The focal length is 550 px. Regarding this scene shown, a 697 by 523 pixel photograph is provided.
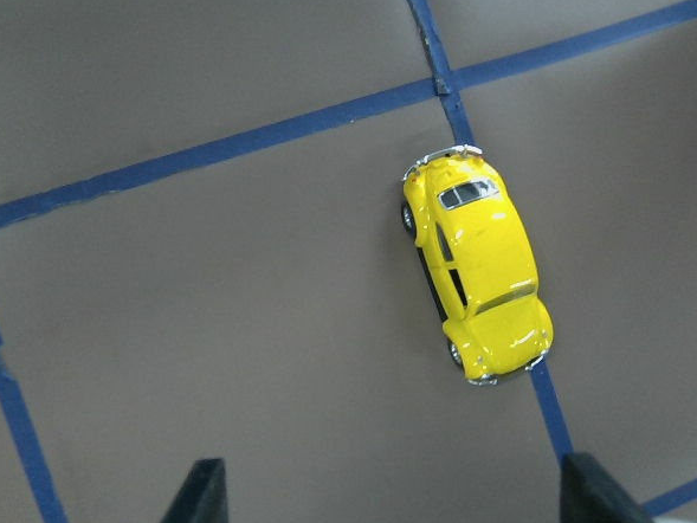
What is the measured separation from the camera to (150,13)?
0.842ft

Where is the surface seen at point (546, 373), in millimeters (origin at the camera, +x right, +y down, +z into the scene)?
(100, 57, 279)

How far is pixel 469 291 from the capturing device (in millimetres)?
236

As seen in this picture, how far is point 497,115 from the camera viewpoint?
0.278 m

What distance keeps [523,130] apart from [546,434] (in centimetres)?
15.5

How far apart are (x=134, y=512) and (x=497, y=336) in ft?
0.607

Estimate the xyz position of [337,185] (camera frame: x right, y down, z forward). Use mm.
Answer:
(-5, -37, 267)

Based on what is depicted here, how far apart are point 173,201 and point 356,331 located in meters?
0.106

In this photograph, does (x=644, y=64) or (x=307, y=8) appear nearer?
(x=307, y=8)

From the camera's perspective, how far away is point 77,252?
25.0 centimetres

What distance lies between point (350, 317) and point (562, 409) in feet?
0.392

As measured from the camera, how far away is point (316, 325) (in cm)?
26.4

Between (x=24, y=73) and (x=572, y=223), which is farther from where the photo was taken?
(x=572, y=223)

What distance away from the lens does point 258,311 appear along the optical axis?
0.853 ft

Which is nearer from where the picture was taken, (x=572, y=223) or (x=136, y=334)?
(x=136, y=334)

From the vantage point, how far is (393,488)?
0.267 m

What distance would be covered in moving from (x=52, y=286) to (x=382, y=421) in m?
0.165

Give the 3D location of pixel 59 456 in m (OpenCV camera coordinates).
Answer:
(-0.131, 0.088, 0.247)

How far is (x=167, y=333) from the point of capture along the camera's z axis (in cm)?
25.4

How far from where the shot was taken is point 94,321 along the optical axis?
0.250 metres

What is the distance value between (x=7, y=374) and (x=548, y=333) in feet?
0.811
